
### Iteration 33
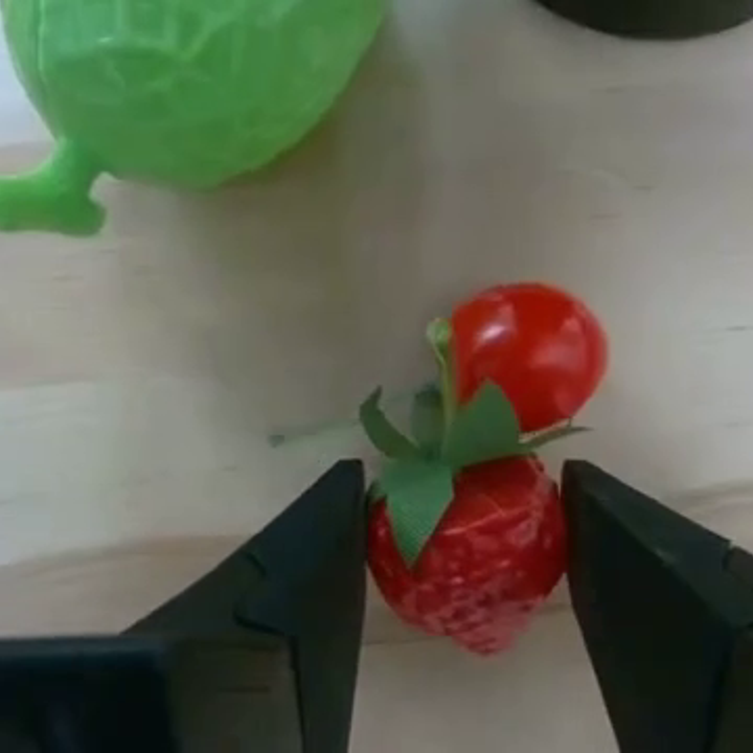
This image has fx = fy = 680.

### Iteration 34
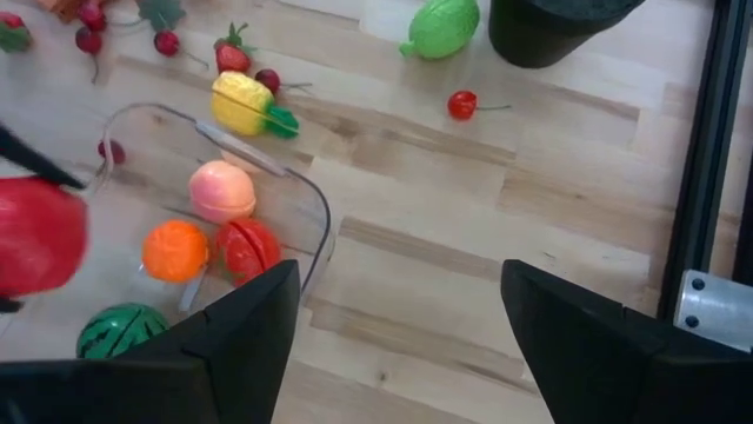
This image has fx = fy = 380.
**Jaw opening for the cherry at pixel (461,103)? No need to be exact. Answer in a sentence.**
That'd be about 26 millimetres.

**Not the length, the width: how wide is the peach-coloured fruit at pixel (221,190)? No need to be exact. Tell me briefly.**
About 50 millimetres.

